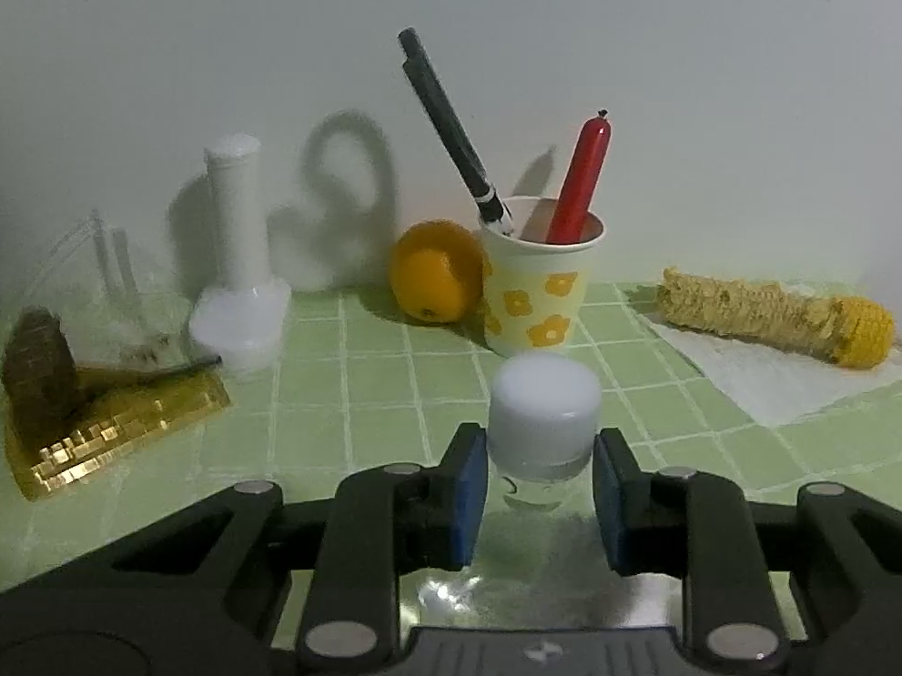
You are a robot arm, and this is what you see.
Operator: quick depth q: does the white cap located at 544,394 need to go farther from the cam or closer to the cam to get to the flowered paper cup located at 534,283?
Robot: Farther
Operator: Is the white cap located at 544,394 narrower than a width of 43 mm?
Robot: Yes
Operator: quick one: in the image, would the white cap located at 544,394 go down or up to get to the flowered paper cup located at 534,283?
Robot: Up
